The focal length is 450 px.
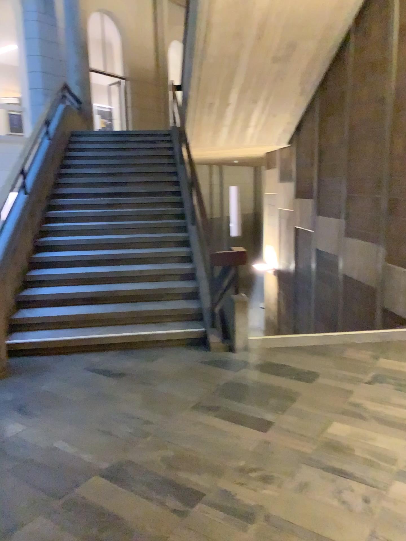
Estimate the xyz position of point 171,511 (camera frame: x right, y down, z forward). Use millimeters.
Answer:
(-147, 1181, 2152)

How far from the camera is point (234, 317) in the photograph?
13.7 feet

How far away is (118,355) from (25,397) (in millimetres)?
989

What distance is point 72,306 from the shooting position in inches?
185

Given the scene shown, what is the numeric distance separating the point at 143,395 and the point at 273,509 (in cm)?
144

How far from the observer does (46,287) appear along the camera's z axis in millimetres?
4906

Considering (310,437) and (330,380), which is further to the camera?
(330,380)

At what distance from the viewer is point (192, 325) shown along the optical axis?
4.57 m

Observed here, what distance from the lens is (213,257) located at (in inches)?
164

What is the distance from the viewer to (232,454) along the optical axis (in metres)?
2.58

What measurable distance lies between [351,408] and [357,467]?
667 mm

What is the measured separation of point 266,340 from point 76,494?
2591 millimetres

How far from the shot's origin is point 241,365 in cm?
386

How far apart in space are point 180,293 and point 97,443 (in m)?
2.40

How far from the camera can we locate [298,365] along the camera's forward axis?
380 centimetres

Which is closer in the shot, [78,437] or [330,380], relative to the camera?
[78,437]

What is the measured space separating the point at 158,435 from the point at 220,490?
2.08 feet

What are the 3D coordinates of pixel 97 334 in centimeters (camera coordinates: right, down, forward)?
(-102, 67, 436)

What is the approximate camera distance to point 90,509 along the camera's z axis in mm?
2166

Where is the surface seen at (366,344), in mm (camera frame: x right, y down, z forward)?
(1552, 758, 4266)
